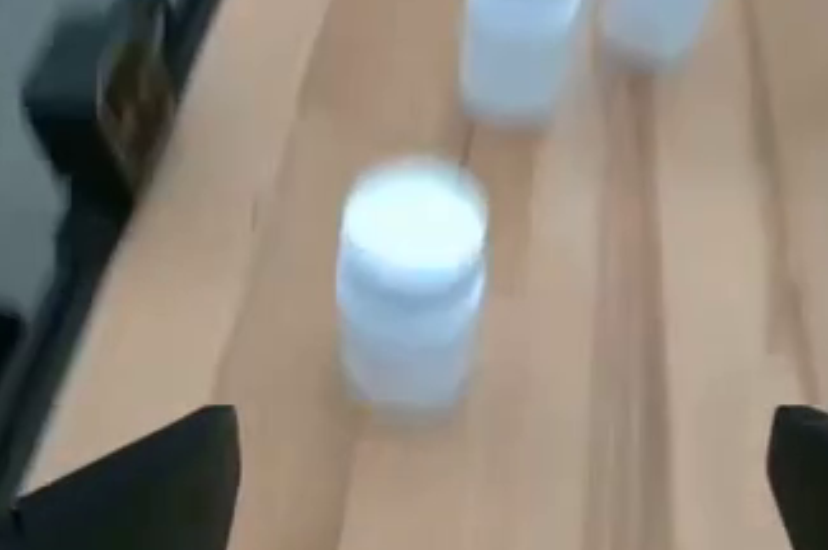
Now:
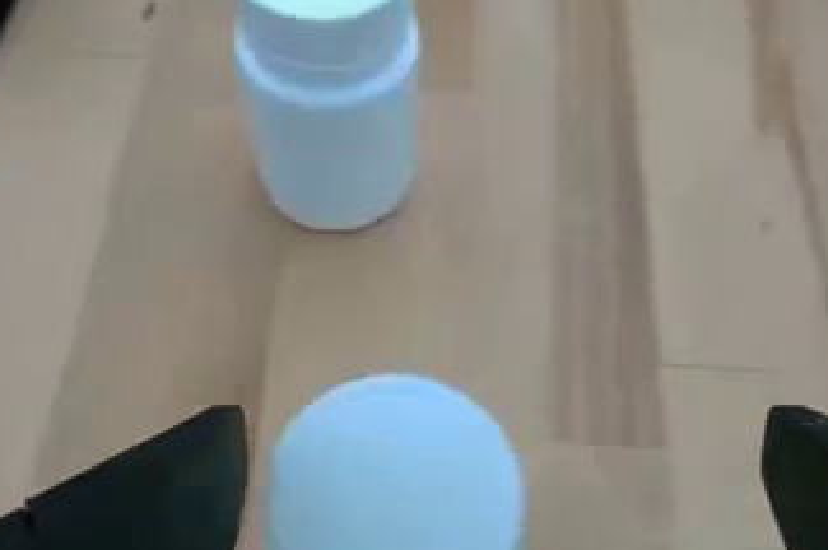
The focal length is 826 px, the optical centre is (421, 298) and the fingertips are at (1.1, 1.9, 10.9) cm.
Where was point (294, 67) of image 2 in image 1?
[384, 308]
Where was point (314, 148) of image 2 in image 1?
[393, 365]
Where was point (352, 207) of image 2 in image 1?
[417, 410]
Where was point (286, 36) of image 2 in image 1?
[380, 273]
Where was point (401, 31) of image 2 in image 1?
[471, 283]
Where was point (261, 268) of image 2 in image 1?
[339, 449]
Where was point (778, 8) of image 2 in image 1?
[792, 242]
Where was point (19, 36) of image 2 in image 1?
[143, 224]
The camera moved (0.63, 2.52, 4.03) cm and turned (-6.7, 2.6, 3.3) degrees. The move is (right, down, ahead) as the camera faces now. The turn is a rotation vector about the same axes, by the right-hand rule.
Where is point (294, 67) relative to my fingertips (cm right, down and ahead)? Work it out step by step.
Match in image 1: (384, 308)
Lens distortion: small
With the camera's turn undone = (384, 308) rotated by (6.7, -2.6, -3.3) degrees = (344, 214)
Disparity in y = 214 - 67 = 147 px
Pixels from centre = 214 - 298 = -84 px
Depth = (focal length × move down - pixels from centre × move ahead) / disparity = (826 × 2.52 - (-84) × 4.03) / 147 = (2081.52 - (-338.52)) / 147 = 2420.04 / 147 = 16.5 cm
Right of the camera = (x - centre x) × depth / focal length = (294 - 421) × 16.5 / 826 = -2.5 cm
Down from the camera = (y - centre y) × depth / focal length = (67 - 298) × 16.5 / 826 = -4.6 cm
Offset = (right, down, depth) - fingertips = (-2.5, -4.6, 16.5) - (1.1, 1.9, 10.9) = (-3.6, -6.5, 5.6) cm
Would closing now pinch that exact spot? no
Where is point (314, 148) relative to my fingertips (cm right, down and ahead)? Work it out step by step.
Match in image 1: (393, 365)
Lens distortion: small
With the camera's turn undone = (393, 365) rotated by (6.7, -2.6, -3.3) degrees = (357, 271)
Disparity in y = 271 - 148 = 123 px
Pixels from centre = 271 - 298 = -27 px
Depth = (focal length × move down - pixels from centre × move ahead) / disparity = (826 × 2.52 - (-27) × 4.03) / 123 = (2081.52 - (-108.81)) / 123 = 2190.33 / 123 = 17.8 cm
Right of the camera = (x - centre x) × depth / focal length = (314 - 421) × 17.8 / 826 = -2.3 cm
Down from the camera = (y - centre y) × depth / focal length = (148 - 298) × 17.8 / 826 = -3.2 cm
Offset = (right, down, depth) - fingertips = (-2.3, -3.2, 17.8) - (1.1, 1.9, 10.9) = (-3.4, -5.1, 6.9) cm
Would closing now pinch that exact spot? no
